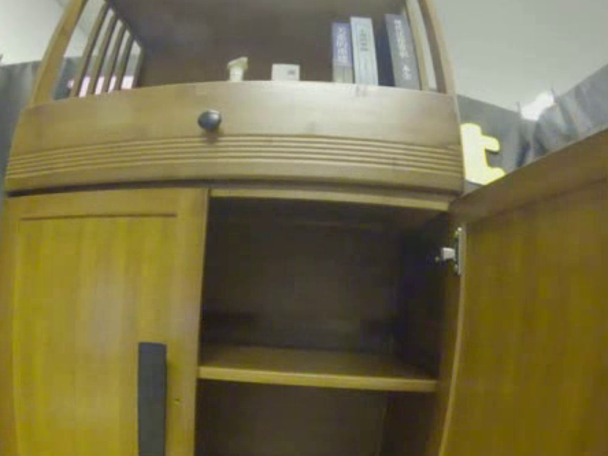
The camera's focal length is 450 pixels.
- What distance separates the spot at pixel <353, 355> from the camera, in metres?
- Looks like 0.686 m.
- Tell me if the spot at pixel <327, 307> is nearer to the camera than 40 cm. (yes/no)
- no
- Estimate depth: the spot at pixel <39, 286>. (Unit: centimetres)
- That's 45.4 cm.
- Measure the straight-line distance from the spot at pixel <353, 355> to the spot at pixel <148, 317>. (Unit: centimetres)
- Looks like 37.0 cm.
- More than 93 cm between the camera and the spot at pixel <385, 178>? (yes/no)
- no
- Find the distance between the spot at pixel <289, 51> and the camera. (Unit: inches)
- Its depth is about 32.9 in.
